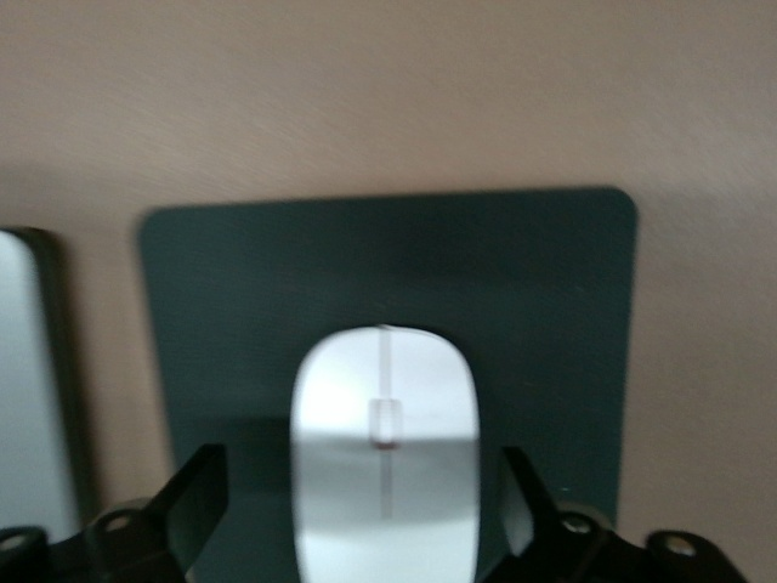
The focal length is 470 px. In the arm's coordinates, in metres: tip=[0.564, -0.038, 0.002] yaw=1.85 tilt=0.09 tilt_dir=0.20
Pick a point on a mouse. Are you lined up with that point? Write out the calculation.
Mouse: at (386, 425)
Going straight down, the gripper lands at: (362, 474)
Gap right in the picture: about 0.008 m
Gap up in the picture: about 0.022 m
Picture right, in the arm's axes = (cos(yaw), sin(yaw)) = (cos(1.85), sin(1.85)) = (-0.276, 0.961)
Picture up, in the arm's axes = (-sin(yaw), cos(yaw)) = (-0.961, -0.276)
Move = gap right * picture right + gap up * picture up = 0.008 * (-0.276, 0.961) + 0.022 * (-0.961, -0.276) = (-0.023, 0.002) m
Target = tip + move = (0.564, -0.038) + (-0.023, 0.002) = (0.541, -0.036) m
Length of the move = sqrt((-0.023)^2 + 0.002^2) = 0.023 m
Lined up (within 0.02 m)? 0.023 >= 0.02, so no
